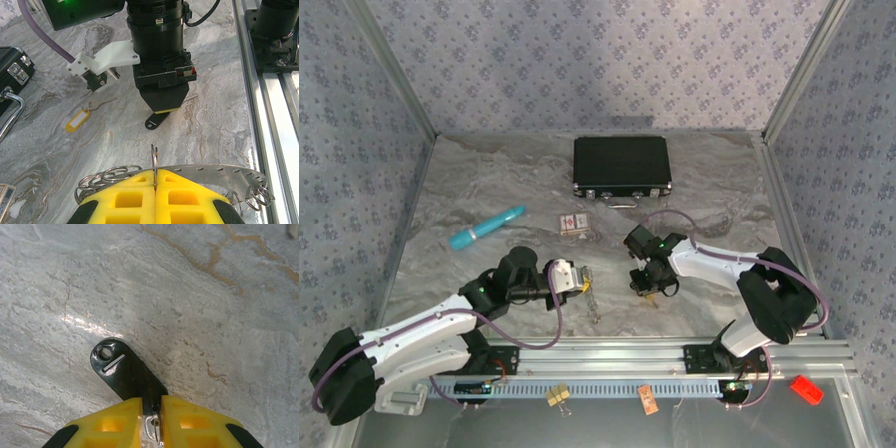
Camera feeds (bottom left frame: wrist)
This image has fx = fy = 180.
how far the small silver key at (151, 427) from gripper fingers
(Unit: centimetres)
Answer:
About 2.1 centimetres from the small silver key at (151, 427).
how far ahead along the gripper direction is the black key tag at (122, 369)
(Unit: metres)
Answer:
Approximately 0.005 metres.
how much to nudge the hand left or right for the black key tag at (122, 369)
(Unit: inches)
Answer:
It's 0.6 inches to the left.
